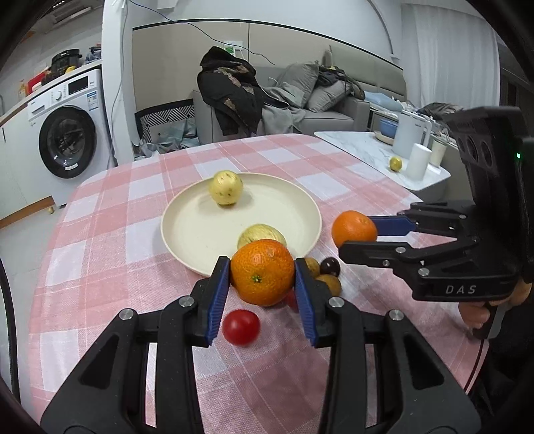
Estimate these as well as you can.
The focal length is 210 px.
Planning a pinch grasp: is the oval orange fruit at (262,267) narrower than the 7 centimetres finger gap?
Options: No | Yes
Yes
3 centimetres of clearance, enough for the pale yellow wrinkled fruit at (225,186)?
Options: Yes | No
No
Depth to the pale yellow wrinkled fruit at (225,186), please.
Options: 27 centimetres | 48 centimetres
27 centimetres
